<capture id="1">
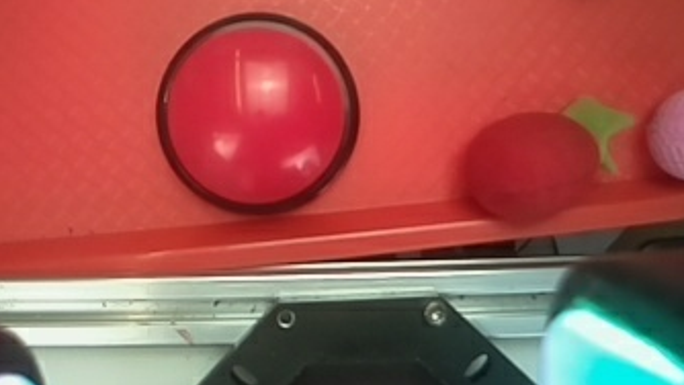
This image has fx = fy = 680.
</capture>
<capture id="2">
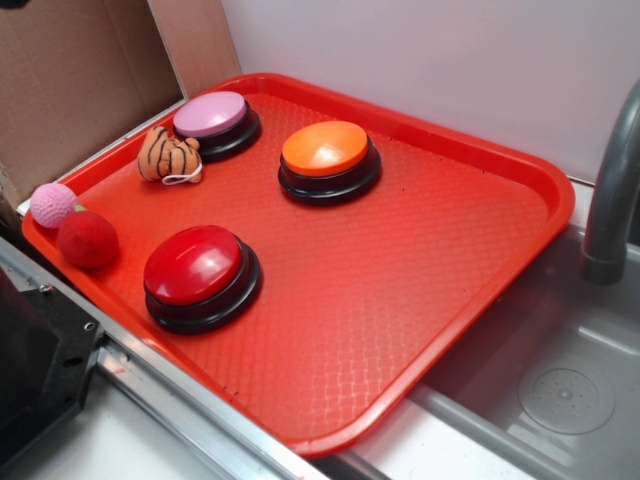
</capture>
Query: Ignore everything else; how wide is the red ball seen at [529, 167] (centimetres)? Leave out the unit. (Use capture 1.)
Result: 5.6
